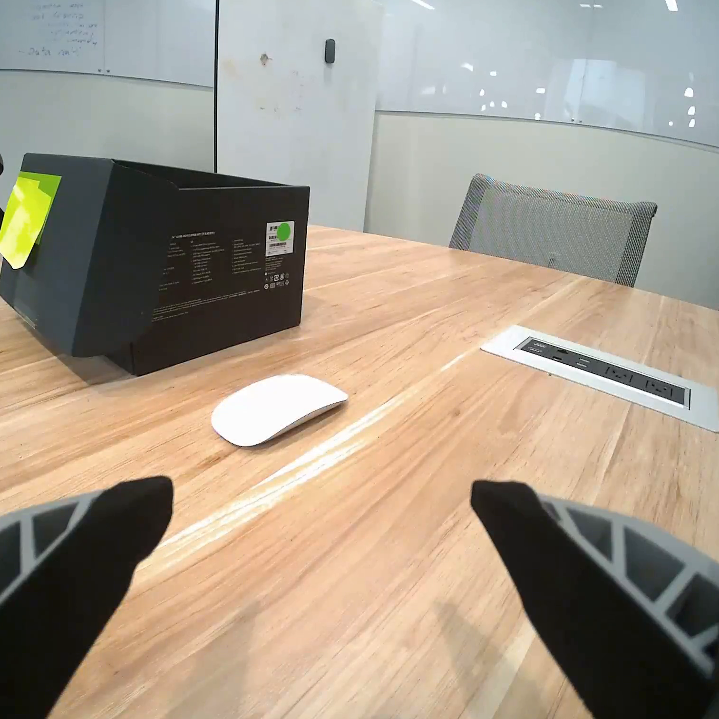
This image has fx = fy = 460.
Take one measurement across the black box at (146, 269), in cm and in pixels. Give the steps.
Physical span ≈ 27.1 cm
Opposite edges: (30, 253), (302, 291)
Span in pixels = √((302 − 30)² + (291 − 253)²) = 275 px
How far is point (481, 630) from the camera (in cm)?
19.9
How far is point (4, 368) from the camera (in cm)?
39.2
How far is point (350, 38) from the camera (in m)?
2.369
